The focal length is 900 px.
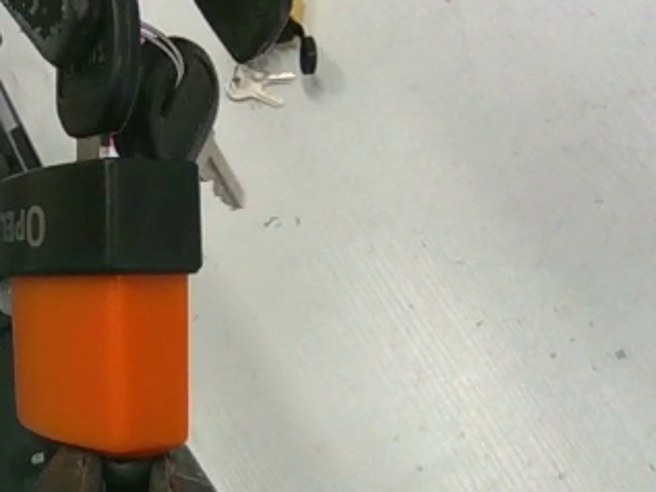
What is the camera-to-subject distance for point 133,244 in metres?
0.122

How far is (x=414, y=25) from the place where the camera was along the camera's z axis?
58.3 centimetres

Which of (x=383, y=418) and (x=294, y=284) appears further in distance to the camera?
(x=294, y=284)

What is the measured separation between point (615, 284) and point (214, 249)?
0.218 m

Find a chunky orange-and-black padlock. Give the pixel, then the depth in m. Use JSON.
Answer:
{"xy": [102, 313], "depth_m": 0.122}

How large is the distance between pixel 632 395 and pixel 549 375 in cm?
3.9

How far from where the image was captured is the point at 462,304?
506 mm

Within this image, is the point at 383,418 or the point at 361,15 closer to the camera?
the point at 383,418

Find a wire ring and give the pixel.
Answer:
[166, 48]

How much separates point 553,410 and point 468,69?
208 mm

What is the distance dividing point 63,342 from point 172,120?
3.8cm

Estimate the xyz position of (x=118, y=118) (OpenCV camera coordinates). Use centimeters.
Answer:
(-3.1, -1.9, 13.2)

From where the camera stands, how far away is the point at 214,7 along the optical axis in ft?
0.536

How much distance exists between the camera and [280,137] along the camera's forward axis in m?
0.565

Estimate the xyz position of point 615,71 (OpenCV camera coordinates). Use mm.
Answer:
(154, -94, 550)

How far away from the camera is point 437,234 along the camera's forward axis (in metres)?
0.525

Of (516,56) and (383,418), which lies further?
(516,56)

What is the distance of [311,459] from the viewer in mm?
482

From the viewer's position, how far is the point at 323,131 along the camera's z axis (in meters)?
0.563
